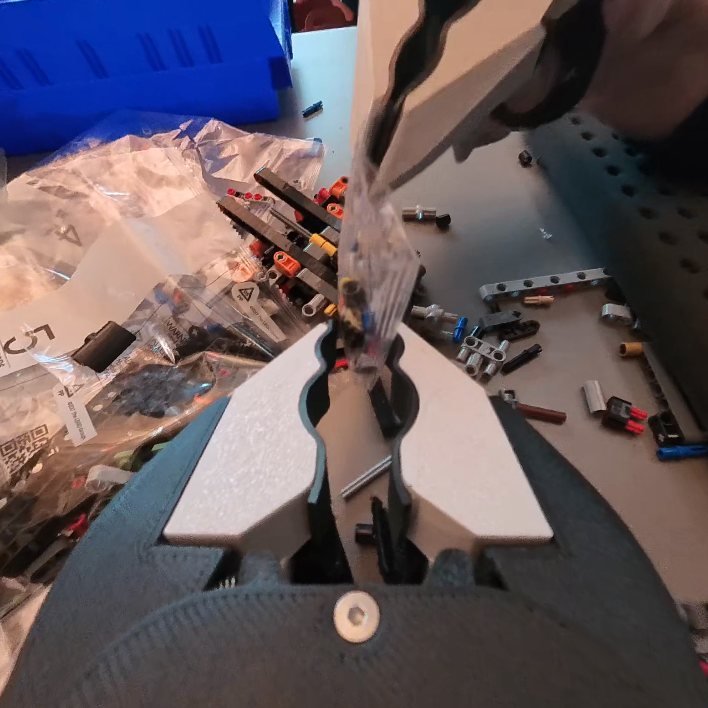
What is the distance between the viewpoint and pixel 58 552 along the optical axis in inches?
5.55

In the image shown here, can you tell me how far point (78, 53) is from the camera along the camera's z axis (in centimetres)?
29.3

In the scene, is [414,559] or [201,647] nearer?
[201,647]

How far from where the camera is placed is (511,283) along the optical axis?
0.217 m

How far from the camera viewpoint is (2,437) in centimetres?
14.8

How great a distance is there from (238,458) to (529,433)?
6.4 centimetres

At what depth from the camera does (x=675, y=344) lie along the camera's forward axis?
0.178 meters

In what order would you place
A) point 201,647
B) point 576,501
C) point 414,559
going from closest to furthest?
point 201,647, point 576,501, point 414,559

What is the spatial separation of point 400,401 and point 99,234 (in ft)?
0.598

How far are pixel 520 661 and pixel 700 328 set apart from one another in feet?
0.665

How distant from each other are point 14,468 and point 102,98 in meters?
0.326

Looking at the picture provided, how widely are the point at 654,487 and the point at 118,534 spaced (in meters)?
0.201

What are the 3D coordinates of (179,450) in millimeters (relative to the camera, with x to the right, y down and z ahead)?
(-37, 21, 79)

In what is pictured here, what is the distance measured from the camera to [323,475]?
7.3 centimetres

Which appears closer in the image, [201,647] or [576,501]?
[201,647]

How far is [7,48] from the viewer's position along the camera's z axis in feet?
0.937

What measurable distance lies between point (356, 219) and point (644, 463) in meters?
0.169

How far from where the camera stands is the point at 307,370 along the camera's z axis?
0.104 metres

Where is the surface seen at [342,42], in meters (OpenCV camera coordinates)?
(-0.011, -0.365, 0.440)

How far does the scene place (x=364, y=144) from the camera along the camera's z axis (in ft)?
0.371

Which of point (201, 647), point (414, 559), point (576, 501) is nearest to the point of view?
point (201, 647)

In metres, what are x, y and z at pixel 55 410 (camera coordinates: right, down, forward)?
(-0.126, 0.024, 0.157)
